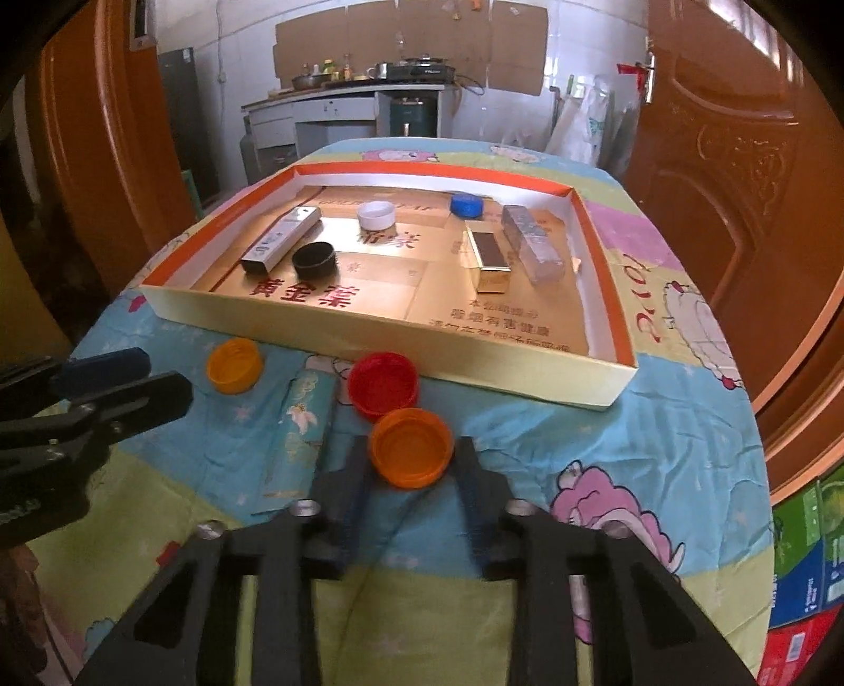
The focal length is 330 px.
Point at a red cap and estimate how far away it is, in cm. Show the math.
Location: (383, 384)
Edge pixels: (348, 398), (416, 370)
Apparent size = sqrt((416 - 348)^2 + (398 - 370)^2) = 74 px
Physical size ≈ 3.1 cm
Depth = focal length * physical size / apparent size = 330 * 3.1 / 74 = 13.8 cm
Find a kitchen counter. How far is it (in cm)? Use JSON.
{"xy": [343, 106], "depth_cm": 126.2}
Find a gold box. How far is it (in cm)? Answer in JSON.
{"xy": [487, 260], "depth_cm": 17.8}
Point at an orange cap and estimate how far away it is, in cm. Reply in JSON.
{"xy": [412, 446], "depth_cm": 12.1}
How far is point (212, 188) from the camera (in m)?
2.071
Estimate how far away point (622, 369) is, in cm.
11.3
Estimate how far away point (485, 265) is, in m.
0.176
